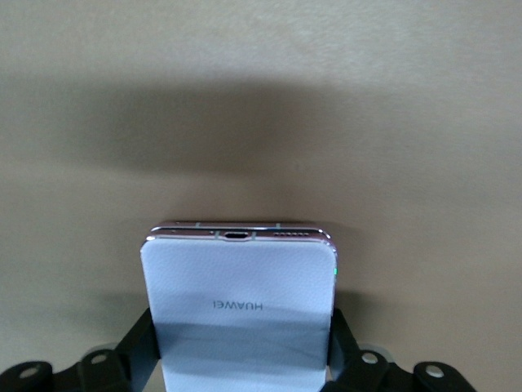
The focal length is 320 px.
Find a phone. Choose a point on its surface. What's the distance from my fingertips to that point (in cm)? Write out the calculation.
Where the fingertips would meet: pixel (243, 319), depth ≈ 16.4 cm
Phone: pixel (240, 293), depth ≈ 12.1 cm
Ahead = object depth - fingertip depth = 12.1 - 16.4 = -4.3 cm
Right of the fingertips ≈ 0.1 cm
Down from the fingertips ≈ -2.6 cm
Straight-line distance = √(ahead² + right² + down²) = √((-4.3)² + 0.1² + (-2.6)²) = 5.0 cm
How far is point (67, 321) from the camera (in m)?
0.147
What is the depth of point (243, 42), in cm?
10.4
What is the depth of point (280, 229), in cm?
12.0
